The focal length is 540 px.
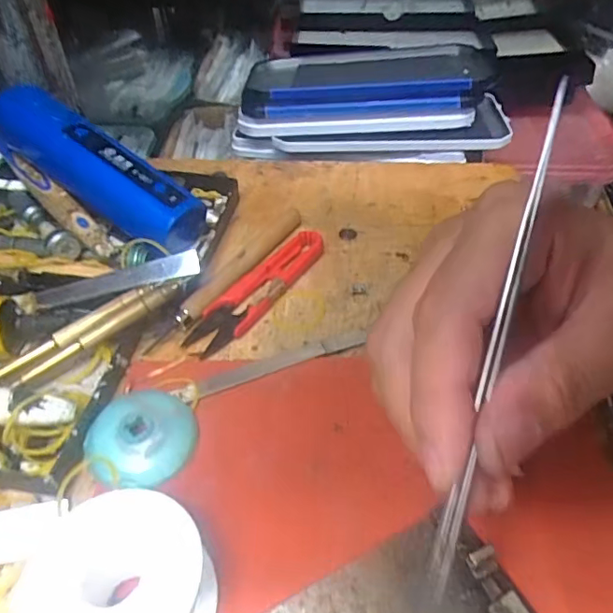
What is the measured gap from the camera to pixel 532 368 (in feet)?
0.485

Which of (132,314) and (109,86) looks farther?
(109,86)

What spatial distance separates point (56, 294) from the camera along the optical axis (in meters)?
0.271

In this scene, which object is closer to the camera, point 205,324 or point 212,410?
point 212,410

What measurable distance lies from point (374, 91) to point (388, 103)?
0.014 m

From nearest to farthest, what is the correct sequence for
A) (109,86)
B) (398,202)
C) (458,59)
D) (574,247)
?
(574,247) → (398,202) → (458,59) → (109,86)

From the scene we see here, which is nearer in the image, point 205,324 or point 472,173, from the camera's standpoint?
point 205,324

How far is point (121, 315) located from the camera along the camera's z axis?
0.254 meters

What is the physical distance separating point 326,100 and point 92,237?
188 mm

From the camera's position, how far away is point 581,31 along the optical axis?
52.6 cm

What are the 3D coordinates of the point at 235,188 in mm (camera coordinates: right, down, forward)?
(-45, -74, 341)

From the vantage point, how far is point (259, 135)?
40.0 centimetres

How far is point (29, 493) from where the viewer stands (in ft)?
0.709

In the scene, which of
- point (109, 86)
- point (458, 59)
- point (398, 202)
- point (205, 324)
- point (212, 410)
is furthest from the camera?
point (109, 86)

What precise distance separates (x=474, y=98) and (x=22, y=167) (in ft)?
0.972

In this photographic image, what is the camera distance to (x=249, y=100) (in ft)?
1.263

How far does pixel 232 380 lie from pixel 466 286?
13.5cm

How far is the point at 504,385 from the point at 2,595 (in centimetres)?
18.6

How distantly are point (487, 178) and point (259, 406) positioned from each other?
233 millimetres

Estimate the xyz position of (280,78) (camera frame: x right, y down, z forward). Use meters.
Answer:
(-0.021, -0.185, 0.437)

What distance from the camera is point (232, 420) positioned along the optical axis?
0.234 meters

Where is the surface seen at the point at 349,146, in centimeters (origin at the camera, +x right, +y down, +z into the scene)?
(3.1, -11.6, 39.2)

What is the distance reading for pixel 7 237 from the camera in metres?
0.300
